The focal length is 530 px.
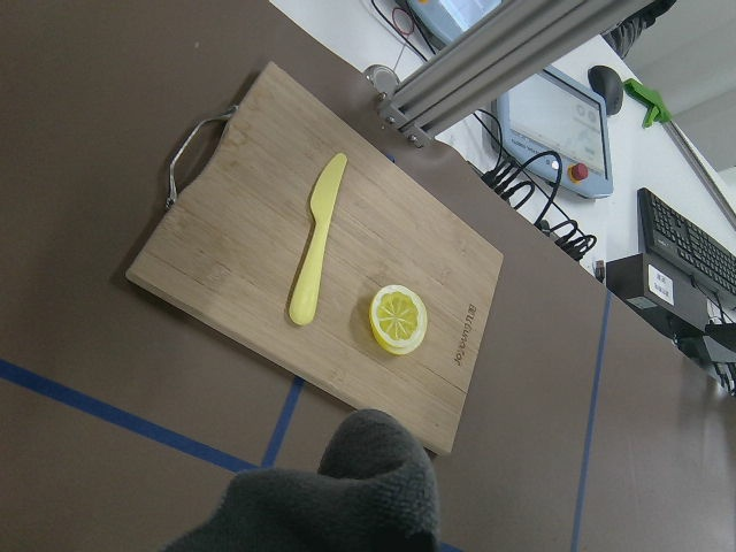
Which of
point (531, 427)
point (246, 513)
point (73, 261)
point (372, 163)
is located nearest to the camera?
point (246, 513)

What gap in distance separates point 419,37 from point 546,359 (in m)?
0.50

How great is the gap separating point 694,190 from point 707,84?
121.0 cm

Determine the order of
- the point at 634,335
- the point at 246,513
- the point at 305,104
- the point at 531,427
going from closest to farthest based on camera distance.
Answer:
the point at 246,513, the point at 305,104, the point at 531,427, the point at 634,335

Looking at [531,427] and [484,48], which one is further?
[531,427]

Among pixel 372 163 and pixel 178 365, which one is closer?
pixel 178 365

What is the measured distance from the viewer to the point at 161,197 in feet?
1.35

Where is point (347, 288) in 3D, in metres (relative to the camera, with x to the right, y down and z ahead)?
(-0.018, 0.008, 0.475)

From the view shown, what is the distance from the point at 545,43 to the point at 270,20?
25.5 cm

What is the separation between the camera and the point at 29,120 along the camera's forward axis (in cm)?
37.0

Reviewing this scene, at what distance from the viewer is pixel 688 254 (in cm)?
110.1

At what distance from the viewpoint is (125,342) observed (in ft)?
1.23

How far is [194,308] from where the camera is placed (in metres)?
0.39

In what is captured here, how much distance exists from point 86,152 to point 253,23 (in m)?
0.21

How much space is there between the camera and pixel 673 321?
954mm

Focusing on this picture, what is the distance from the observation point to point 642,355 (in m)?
0.77

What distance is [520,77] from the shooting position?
1.566 ft

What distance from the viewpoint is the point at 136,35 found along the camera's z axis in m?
0.43

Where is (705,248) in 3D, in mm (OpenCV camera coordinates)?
(739, -66, 1171)

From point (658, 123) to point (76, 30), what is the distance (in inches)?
48.39

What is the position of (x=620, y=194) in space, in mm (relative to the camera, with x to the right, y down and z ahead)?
(492, -165, 1044)

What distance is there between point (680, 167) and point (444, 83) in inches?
39.10

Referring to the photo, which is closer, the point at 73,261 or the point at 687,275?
the point at 73,261
